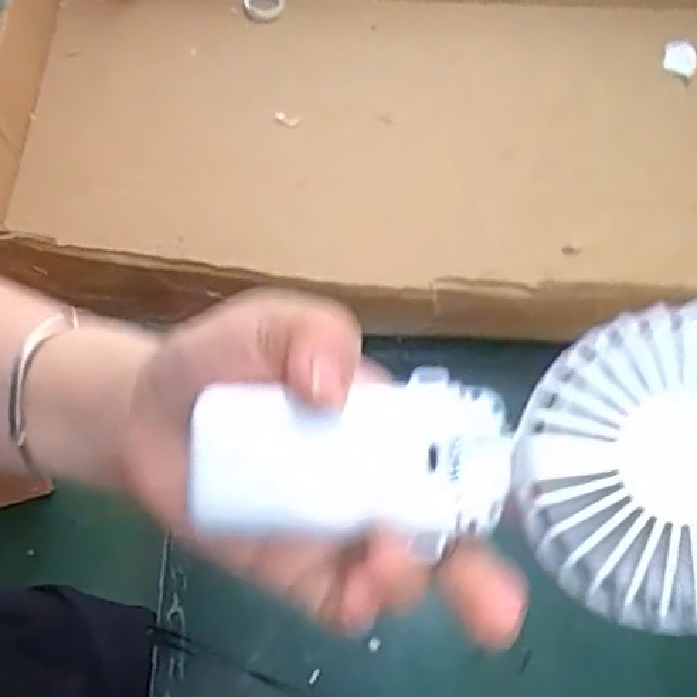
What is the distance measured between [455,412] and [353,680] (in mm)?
187

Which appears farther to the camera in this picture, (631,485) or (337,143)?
(337,143)

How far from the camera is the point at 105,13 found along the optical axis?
577 mm

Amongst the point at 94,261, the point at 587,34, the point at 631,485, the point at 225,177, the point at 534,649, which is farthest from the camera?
the point at 587,34

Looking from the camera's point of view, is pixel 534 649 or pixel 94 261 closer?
pixel 534 649

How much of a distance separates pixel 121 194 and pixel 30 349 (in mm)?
258

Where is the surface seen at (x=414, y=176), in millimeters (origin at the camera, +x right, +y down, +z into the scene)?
(41, -106, 530)

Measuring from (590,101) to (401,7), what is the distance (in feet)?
0.491

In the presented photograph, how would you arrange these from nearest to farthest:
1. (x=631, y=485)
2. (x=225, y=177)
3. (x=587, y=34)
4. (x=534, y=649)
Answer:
(x=631, y=485) → (x=534, y=649) → (x=225, y=177) → (x=587, y=34)

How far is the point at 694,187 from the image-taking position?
53.9cm

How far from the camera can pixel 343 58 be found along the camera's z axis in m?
0.568

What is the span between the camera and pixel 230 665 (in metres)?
0.358

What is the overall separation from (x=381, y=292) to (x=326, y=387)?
0.624ft

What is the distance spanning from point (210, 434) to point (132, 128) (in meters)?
0.354

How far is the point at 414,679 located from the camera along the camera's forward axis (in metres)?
0.364

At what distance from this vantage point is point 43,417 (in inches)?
11.71

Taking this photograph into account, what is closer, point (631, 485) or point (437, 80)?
point (631, 485)

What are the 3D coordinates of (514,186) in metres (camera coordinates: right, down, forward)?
(0.106, -0.100, 0.535)

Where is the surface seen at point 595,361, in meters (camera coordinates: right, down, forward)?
(0.069, 0.005, 0.228)

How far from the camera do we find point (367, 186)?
1.719 feet

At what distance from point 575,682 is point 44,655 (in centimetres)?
28.0

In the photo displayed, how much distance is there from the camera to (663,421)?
0.693 feet

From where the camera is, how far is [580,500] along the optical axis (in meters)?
0.213
